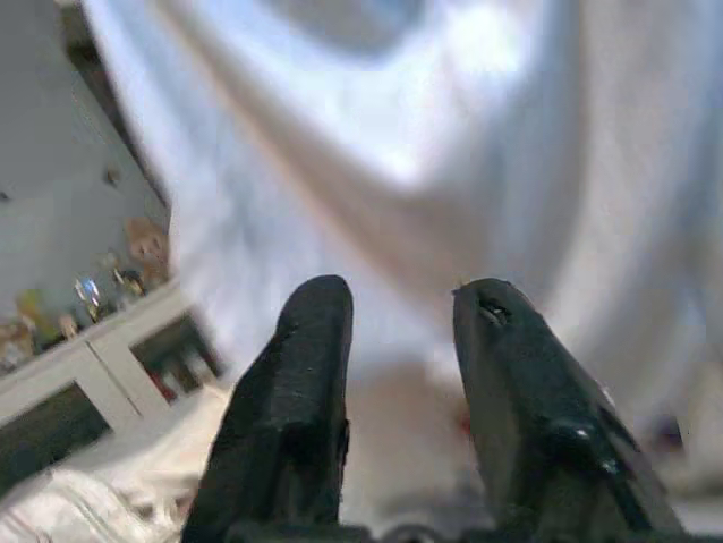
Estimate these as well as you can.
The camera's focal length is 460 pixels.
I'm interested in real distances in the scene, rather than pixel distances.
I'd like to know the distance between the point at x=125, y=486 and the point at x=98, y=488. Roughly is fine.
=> ~4 cm
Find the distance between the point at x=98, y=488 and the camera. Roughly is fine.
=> Approximately 48 cm.
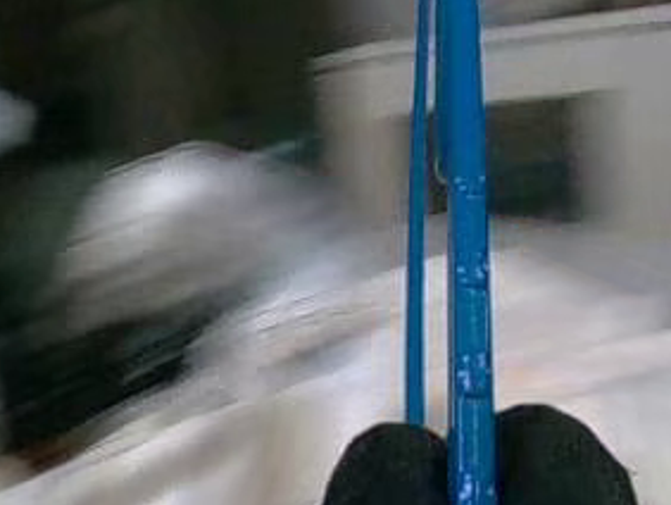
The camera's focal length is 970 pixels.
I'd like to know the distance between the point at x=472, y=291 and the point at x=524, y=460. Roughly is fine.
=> ~2 cm
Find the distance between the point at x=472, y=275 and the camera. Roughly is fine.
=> Approximately 10 cm.
